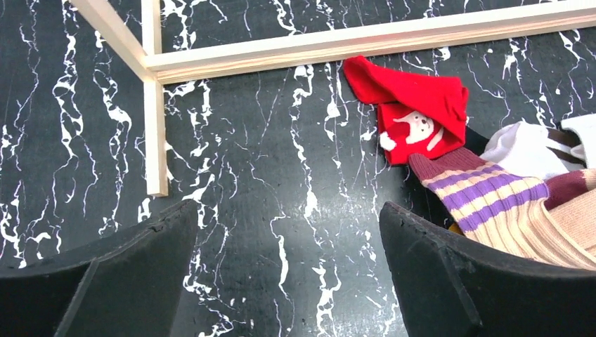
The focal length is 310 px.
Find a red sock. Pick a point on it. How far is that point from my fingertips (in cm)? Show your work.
Where the fingertips would meet: pixel (287, 207), depth ≈ 14.9 cm
Red sock: pixel (421, 101), depth ≈ 31.8 cm
Forward = object depth − fingertip depth = 31.8 − 14.9 = 16.9 cm
Right of the fingertips ≈ 13.8 cm
Down from the fingertips ≈ -9.1 cm
Straight-line distance = √(forward² + right² + down²) = √(16.9² + 13.8² + (-9.1)²) = 23.6 cm
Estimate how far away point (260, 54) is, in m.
0.32
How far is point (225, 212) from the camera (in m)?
0.33
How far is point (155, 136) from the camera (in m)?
0.32
